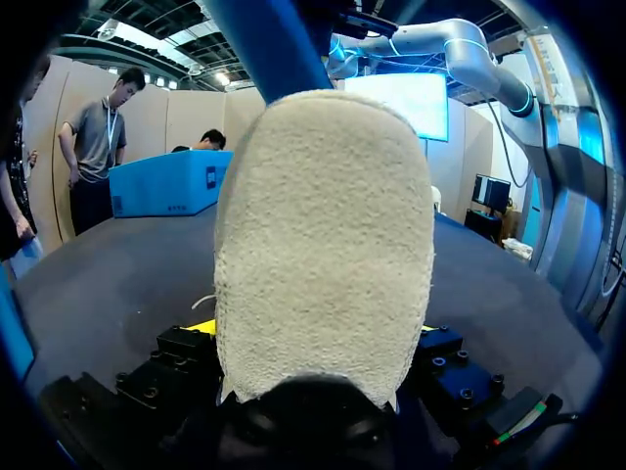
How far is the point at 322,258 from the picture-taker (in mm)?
46

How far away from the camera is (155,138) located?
166.0 cm

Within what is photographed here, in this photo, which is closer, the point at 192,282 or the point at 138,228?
the point at 192,282

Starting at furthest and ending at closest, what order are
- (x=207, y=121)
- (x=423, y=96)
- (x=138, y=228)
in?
(x=207, y=121)
(x=423, y=96)
(x=138, y=228)

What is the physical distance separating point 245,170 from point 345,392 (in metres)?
0.062

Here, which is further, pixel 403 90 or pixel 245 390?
pixel 403 90

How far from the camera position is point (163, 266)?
19.5 cm

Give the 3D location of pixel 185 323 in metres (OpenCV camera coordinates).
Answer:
(-0.094, 0.063, 0.125)

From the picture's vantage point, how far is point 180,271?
0.626 feet

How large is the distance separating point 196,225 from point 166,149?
93.34 inches

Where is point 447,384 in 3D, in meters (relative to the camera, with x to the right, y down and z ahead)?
(0.043, 0.045, 0.042)

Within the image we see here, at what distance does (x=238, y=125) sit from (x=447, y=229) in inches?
104.65

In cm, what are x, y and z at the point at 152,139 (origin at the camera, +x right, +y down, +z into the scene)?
(-181.1, -114.6, 163.2)

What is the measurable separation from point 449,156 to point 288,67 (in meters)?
2.557

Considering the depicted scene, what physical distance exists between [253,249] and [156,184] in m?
0.469

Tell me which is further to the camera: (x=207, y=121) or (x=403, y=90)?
(x=207, y=121)

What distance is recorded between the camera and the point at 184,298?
0.502 feet

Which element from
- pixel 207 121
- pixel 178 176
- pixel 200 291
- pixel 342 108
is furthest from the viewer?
pixel 207 121

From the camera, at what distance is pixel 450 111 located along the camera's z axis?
1.650 meters

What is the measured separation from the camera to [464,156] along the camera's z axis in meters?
1.840

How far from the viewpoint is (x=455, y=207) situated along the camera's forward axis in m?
2.079

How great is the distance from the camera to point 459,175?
193.6 cm

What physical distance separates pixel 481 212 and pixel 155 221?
2.813 metres
